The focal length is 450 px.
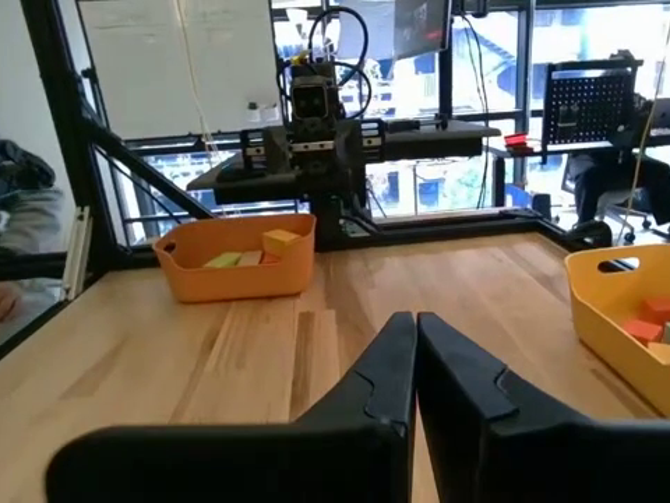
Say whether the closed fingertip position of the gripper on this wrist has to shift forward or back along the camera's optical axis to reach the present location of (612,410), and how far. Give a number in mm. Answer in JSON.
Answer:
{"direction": "forward", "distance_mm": 231}

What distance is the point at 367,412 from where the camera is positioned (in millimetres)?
61

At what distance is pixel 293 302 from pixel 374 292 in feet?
0.344

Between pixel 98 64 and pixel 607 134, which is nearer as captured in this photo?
pixel 607 134

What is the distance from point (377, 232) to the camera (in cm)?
77.5

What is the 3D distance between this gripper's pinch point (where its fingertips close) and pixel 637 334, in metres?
0.371

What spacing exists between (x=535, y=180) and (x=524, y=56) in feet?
3.432

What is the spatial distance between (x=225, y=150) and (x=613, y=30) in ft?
10.413

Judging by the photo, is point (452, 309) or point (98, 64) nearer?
point (452, 309)

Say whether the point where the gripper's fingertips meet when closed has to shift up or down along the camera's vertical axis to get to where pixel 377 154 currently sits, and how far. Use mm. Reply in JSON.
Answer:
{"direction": "up", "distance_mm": 146}

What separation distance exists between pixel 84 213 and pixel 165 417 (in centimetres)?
45.3

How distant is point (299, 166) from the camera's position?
1.982 feet

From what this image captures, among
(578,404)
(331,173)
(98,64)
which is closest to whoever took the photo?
(578,404)

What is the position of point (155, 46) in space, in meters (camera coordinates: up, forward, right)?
(1.293, 2.981, -1.124)

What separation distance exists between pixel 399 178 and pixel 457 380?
342.0 centimetres

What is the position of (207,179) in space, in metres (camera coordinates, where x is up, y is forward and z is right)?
(0.181, 1.179, -0.317)

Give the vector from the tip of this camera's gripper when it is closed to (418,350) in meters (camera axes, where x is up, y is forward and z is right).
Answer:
(0.000, -0.023, -0.005)

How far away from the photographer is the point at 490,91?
3536 millimetres

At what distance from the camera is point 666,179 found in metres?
2.728

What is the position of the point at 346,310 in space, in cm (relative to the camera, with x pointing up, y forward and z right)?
(-7.2, 55.3, 1.6)

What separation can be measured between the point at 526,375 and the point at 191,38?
3141 mm

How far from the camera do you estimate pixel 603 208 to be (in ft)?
9.853

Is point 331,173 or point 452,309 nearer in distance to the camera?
point 452,309

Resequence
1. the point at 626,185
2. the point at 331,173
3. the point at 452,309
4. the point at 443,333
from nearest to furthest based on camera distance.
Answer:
the point at 443,333, the point at 452,309, the point at 331,173, the point at 626,185

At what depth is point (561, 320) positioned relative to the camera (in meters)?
0.476

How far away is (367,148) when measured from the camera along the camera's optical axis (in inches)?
23.41

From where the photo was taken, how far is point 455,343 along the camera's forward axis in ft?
0.281
